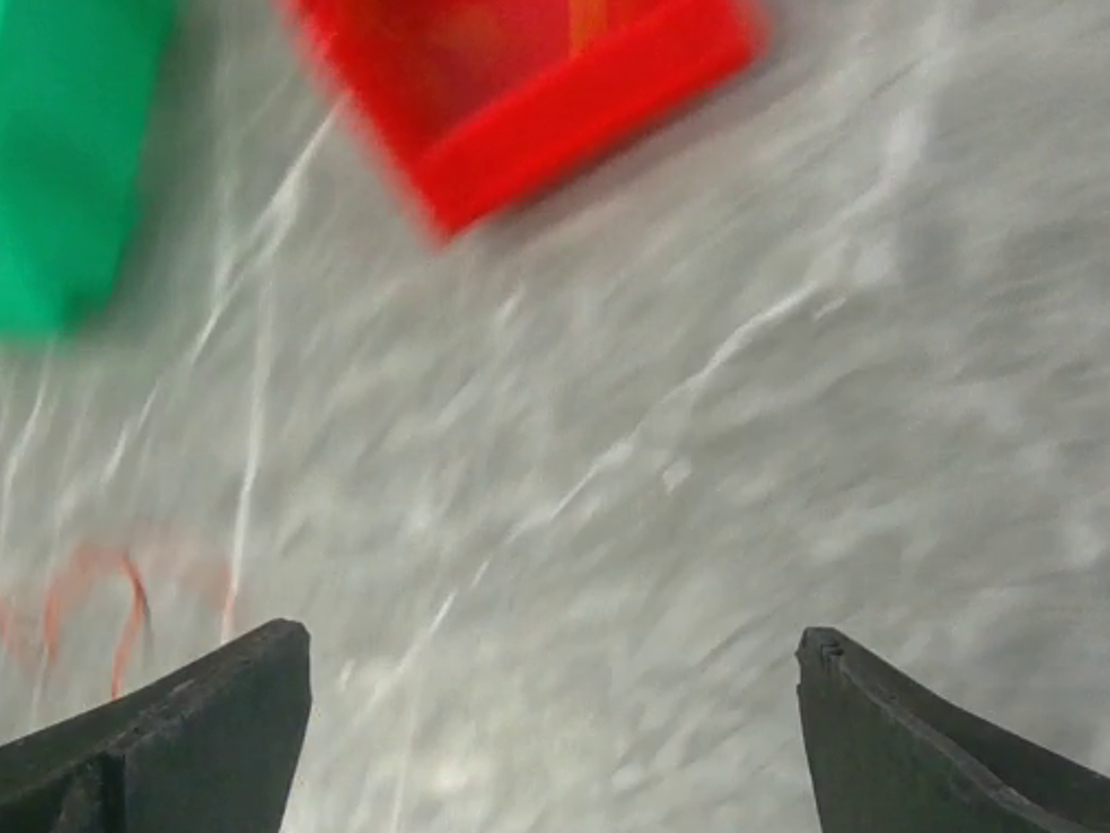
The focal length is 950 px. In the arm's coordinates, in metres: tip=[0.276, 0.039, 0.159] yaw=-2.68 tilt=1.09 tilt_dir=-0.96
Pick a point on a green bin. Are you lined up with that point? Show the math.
Green bin: at (9, 108)
Spot straight below the gripper: (700, 676)
Offset right in the picture ≈ -0.214 m
Offset up in the picture ≈ 0.185 m
Picture right, in the arm's axes = (cos(yaw), sin(yaw)) = (cos(-2.68), sin(-2.68)) = (-0.895, -0.445)
Picture up, in the arm's axes = (-sin(yaw), cos(yaw)) = (0.445, -0.895)
Move = offset right * picture right + offset up * picture up = -0.214 * (-0.895, -0.445) + 0.185 * (0.445, -0.895) = (0.274, -0.070) m
New position = tip + move = (0.276, 0.039) + (0.274, -0.070) = (0.550, -0.031) m
Length of the move = sqrt(0.274^2 + (-0.070)^2) = 0.283 m
Lined up (within 0.02 m)? 0.283 >= 0.02, so no
